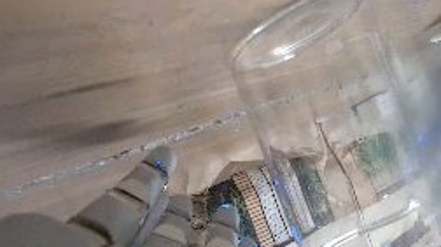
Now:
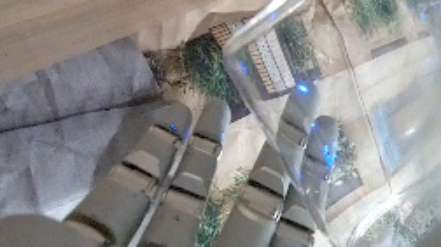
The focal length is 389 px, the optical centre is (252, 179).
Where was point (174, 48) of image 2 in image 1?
[198, 193]
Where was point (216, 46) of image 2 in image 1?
[235, 191]
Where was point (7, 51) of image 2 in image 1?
[60, 209]
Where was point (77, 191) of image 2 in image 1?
out of view
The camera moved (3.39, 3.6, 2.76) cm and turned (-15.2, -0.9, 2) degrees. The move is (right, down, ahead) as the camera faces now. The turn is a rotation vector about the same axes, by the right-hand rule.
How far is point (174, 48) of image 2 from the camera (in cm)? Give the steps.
Same point in image 1: (198, 193)
Lens distortion: small, but non-square pixels can throw off triangulation
Estimated depth: about 52.0 cm
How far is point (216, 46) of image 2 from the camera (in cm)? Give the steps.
Same point in image 1: (235, 191)
Lens distortion: small, but non-square pixels can throw off triangulation
Estimated depth: about 55.5 cm
